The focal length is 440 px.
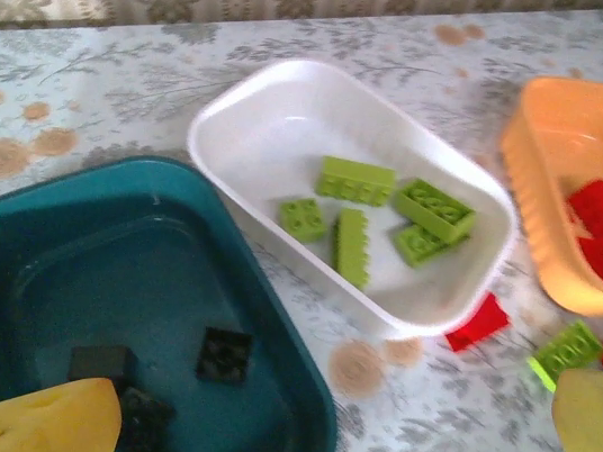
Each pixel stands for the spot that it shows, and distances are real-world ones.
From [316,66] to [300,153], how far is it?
77 mm

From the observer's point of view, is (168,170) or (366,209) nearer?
(168,170)

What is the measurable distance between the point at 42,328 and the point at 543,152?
41.5 centimetres

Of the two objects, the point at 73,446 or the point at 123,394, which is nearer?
the point at 73,446

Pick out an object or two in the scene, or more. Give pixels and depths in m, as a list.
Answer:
- white tub (243, 113): 0.374 m
- orange tub (542, 207): 0.369 m
- green lego (565, 349): 0.341 m
- dark teal tub (299, 382): 0.269 m
- red lego (478, 324): 0.320 m

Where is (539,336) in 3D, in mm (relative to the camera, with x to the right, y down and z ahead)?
(201, 94, 355)

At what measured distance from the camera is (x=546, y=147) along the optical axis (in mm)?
464

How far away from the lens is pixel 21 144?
0.375 m

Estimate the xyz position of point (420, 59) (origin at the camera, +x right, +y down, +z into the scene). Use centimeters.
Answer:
(14.0, -19.7, 51.3)

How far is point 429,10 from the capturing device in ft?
1.894

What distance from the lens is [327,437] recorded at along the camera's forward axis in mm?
235

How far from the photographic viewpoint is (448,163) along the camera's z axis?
36.5 cm

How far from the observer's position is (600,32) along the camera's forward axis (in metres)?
0.610

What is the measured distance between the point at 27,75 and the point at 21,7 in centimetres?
8.1

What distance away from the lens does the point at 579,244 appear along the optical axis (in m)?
0.378

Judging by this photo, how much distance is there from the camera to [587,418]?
0.078 m

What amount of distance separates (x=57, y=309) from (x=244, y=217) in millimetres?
142
